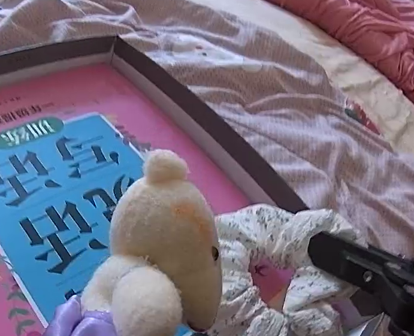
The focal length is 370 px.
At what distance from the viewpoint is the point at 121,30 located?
38.6cm

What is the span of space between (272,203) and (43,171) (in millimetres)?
151

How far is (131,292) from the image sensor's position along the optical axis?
7.9 cm

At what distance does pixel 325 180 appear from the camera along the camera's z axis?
30.9 centimetres

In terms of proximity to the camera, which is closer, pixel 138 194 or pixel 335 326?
pixel 138 194

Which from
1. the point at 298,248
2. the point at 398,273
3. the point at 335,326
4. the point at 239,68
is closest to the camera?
the point at 398,273

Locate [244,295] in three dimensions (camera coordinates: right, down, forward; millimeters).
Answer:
(21, 65, 184)

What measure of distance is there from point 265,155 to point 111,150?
5.11 inches

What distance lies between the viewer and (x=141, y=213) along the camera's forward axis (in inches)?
3.87

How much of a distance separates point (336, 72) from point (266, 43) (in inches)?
6.22

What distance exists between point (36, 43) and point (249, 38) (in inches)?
9.75

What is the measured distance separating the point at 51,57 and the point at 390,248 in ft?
1.086

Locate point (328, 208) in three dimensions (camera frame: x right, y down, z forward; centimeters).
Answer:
(10.1, 2.7, 29.3)

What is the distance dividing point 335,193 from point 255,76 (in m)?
0.148

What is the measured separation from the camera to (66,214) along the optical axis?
196 mm

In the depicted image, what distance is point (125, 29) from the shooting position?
392 mm

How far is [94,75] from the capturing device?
0.982 ft

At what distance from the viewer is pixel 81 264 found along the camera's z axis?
0.179 metres

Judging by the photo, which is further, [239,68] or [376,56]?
[376,56]

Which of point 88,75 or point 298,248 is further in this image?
point 88,75

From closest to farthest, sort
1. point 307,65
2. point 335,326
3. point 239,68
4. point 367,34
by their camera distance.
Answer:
point 335,326
point 239,68
point 307,65
point 367,34

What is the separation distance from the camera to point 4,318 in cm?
14.3

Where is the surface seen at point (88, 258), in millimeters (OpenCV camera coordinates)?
(-62, 47, 183)
